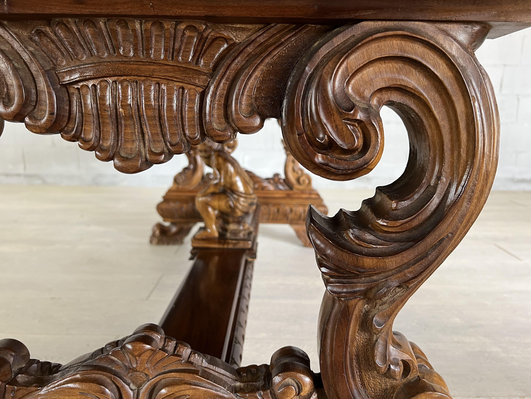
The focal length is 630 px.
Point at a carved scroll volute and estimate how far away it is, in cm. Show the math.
Location: (295, 173)
Edge pixels: (282, 140), (304, 189)
Apparent size = √((304 − 282)² + (189 − 140)²) = 54 px
Physical size ≈ 18.9 cm
Depth = focal length × physical size / apparent size = 630 × 18.9 / 54 = 220.5 cm
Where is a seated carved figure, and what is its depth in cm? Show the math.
Location: (225, 195)
Edge pixels: (218, 144), (231, 238)
Apparent size = √((231 − 218)² + (238 − 144)²) = 95 px
Physical size ≈ 28.2 cm
Depth = focal length × physical size / apparent size = 630 × 28.2 / 95 = 187.0 cm
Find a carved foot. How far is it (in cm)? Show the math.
Location: (170, 233)
Edge pixels: (149, 239), (193, 226)
Apparent size = √((193 − 149)² + (239 − 226)²) = 46 px
Physical size ≈ 15.4 cm
Depth = focal length × physical size / apparent size = 630 × 15.4 / 46 = 210.9 cm
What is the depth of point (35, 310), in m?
1.612
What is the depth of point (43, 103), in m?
1.055
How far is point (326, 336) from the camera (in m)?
1.105
